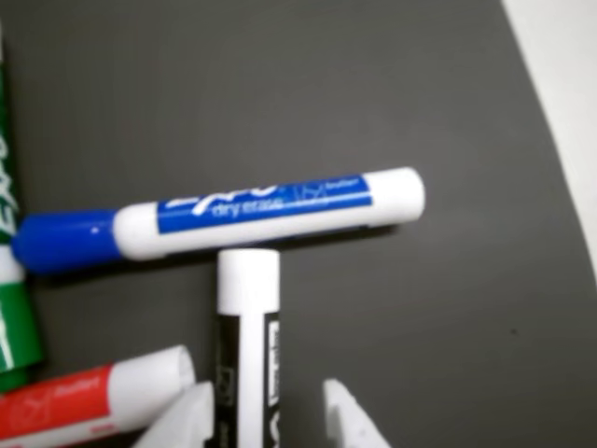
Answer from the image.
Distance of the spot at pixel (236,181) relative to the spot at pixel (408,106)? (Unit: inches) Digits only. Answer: 2.9
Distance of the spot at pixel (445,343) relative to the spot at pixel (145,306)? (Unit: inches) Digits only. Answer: 4.0
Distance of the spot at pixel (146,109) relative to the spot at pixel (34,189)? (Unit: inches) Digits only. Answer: 1.8
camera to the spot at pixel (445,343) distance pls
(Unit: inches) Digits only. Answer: 4.4
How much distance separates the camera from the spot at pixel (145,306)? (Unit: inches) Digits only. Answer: 4.1
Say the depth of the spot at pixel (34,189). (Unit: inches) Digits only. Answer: 4.2
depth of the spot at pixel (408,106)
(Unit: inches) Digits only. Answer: 5.1
